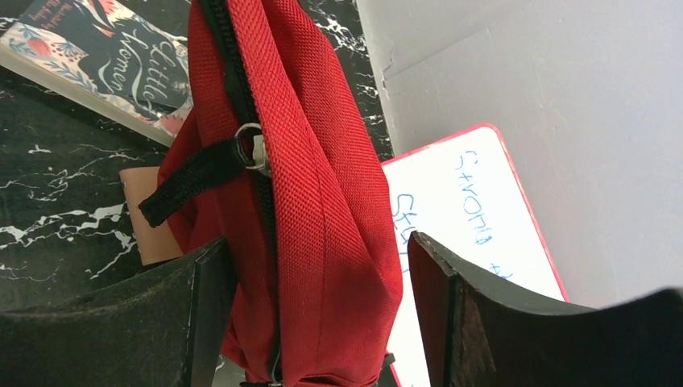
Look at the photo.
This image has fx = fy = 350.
(1) Current distance from fingertips to the bag seen at (322, 202)?
Solution: 4.1 cm
